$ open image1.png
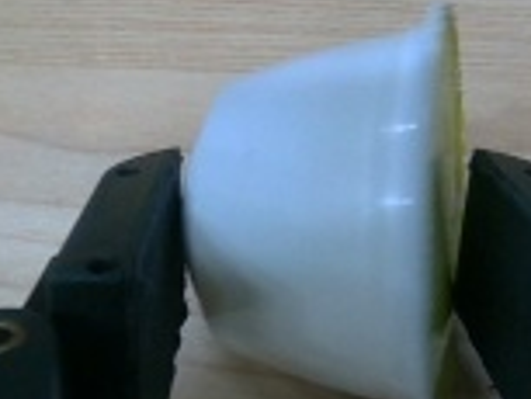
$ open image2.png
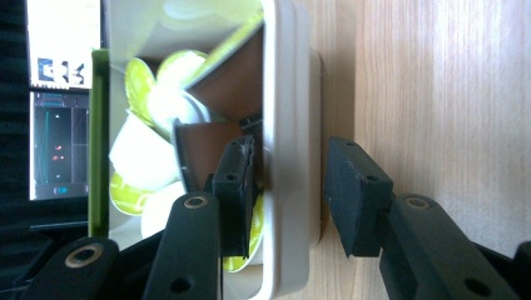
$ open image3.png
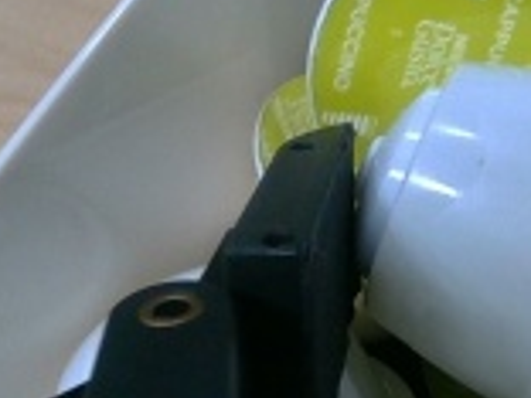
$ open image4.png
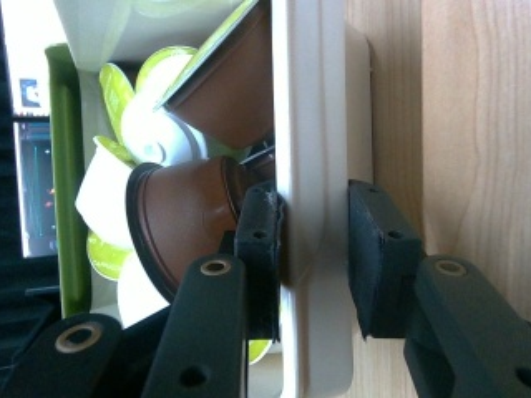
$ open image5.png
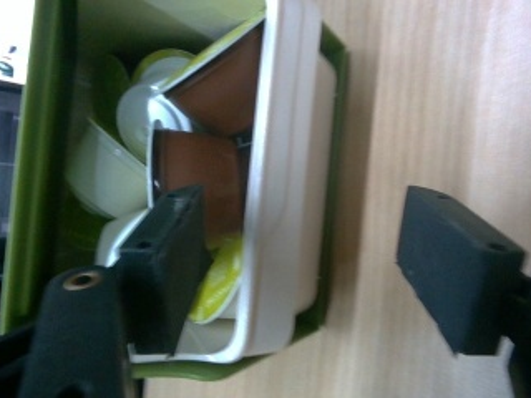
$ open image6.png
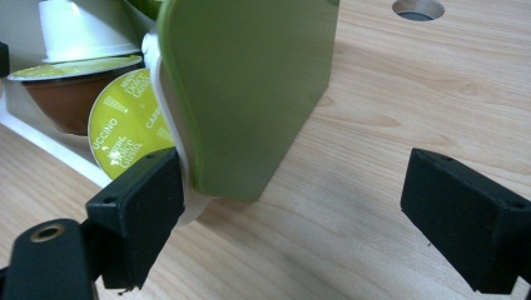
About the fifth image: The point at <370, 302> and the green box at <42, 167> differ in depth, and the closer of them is the green box at <42, 167>.
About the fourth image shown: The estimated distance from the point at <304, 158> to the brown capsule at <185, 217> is 4 cm.
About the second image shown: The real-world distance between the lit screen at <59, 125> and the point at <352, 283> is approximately 183 cm.
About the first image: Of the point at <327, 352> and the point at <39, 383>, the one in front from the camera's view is the point at <39, 383>.
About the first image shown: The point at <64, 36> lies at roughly 15 cm from the camera.
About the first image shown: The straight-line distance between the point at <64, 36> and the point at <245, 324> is 9 cm.
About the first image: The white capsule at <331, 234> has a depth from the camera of 8 cm.
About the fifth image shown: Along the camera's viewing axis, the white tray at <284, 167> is 12 cm out.
